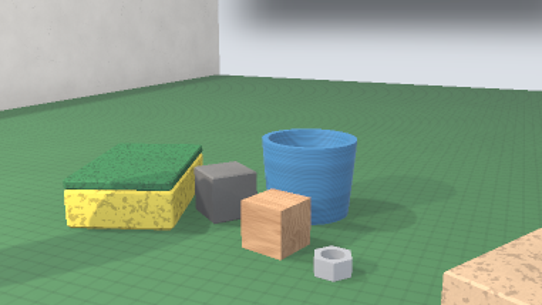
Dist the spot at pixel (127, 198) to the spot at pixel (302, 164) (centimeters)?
11.0

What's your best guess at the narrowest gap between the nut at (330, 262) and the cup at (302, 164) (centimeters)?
5.6

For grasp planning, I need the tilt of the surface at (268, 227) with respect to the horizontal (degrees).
90

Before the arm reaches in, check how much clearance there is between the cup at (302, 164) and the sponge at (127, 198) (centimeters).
5.4

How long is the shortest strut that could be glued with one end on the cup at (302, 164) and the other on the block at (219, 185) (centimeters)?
0.7

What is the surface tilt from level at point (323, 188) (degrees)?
85

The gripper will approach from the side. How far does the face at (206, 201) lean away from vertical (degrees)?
0

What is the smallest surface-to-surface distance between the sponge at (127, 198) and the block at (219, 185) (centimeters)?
0.6

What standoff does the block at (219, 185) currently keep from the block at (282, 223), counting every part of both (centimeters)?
3.0

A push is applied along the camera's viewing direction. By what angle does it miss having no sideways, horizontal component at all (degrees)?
76

